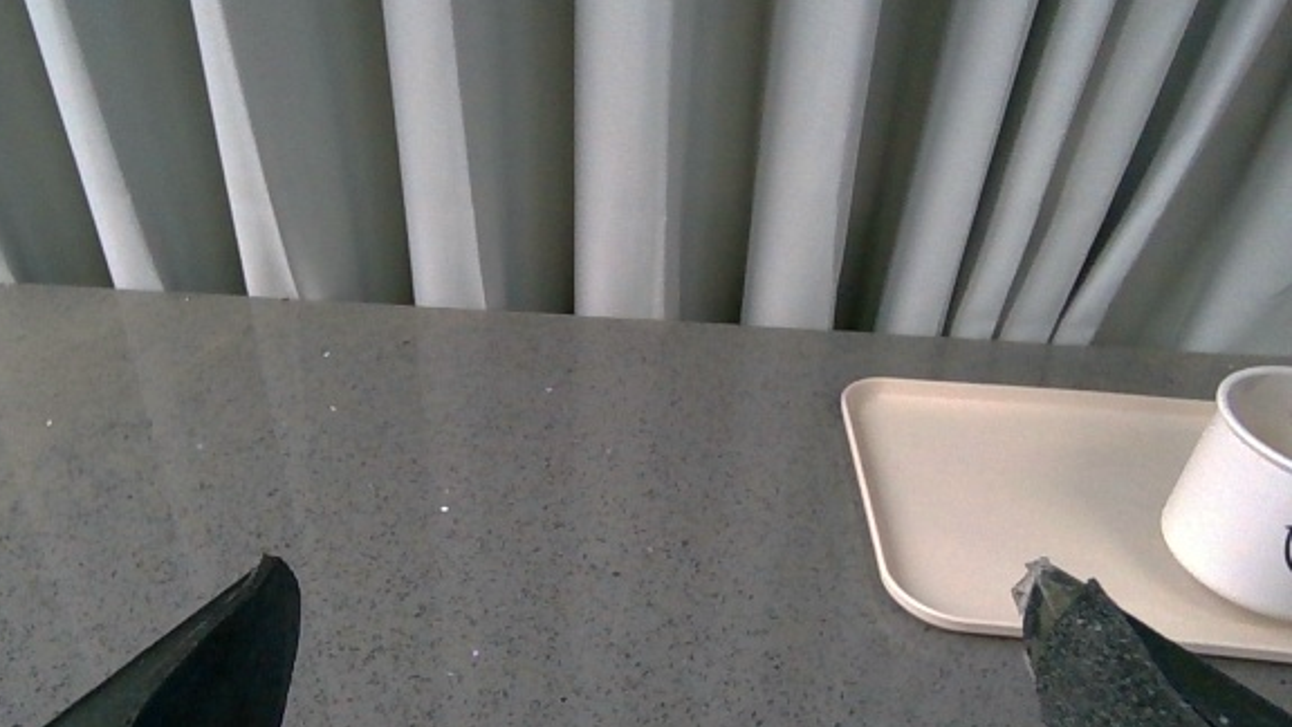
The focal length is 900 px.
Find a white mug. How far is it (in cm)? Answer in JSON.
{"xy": [1246, 503], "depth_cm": 38.0}
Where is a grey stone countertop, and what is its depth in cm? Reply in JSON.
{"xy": [420, 416], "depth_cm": 57.1}
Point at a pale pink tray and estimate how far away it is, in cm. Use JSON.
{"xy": [979, 503], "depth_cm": 49.8}
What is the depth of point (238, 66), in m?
0.59
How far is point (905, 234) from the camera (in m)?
0.65
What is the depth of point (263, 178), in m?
0.64
